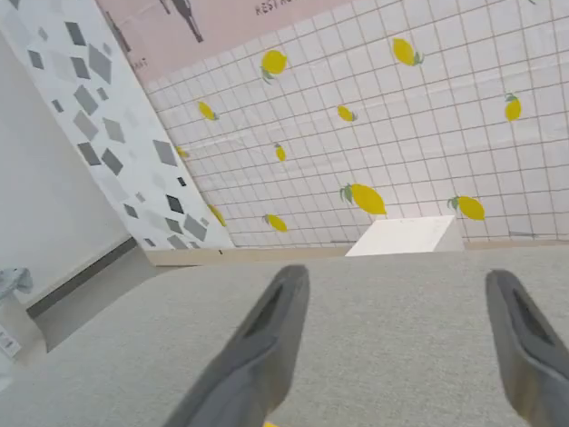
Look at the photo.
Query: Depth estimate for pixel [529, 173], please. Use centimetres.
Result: Roughly 80.2 centimetres from the viewpoint.
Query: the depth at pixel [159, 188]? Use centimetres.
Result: Roughly 159.7 centimetres.
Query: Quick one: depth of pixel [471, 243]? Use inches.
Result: 37.8 inches or so.
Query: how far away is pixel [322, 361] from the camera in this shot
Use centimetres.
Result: The camera is 35.3 centimetres from pixel [322, 361].
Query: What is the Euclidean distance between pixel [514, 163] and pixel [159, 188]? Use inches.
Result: Approximately 45.3 inches.
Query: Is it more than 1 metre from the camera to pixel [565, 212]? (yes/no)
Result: No
